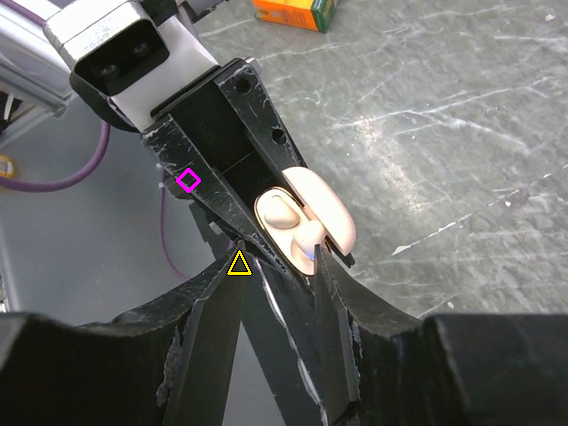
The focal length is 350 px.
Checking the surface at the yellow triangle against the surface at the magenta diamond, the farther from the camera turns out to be the surface at the magenta diamond.
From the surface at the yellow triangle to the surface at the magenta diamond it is 2.8 inches.
